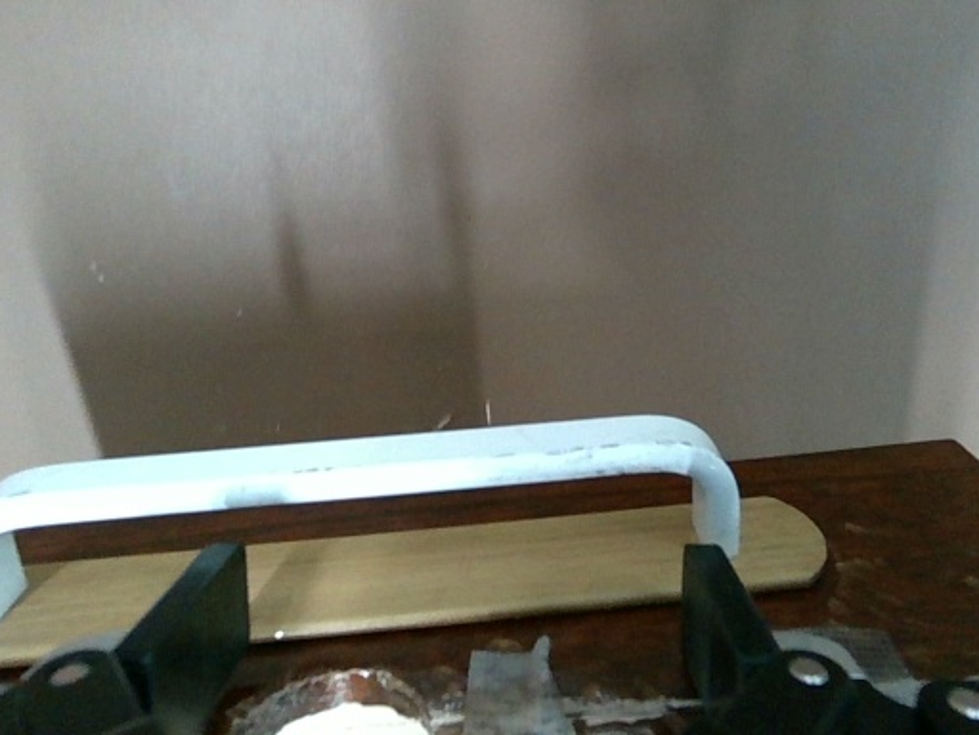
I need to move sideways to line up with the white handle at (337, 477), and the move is 27 millimeters to the left.
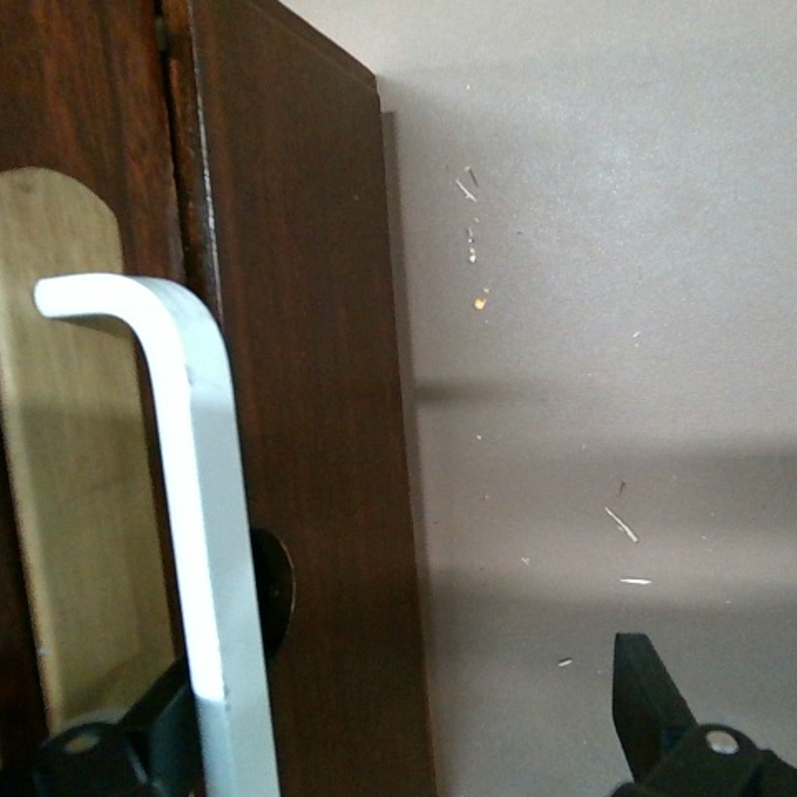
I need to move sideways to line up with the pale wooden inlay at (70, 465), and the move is 66 millimeters to the left.
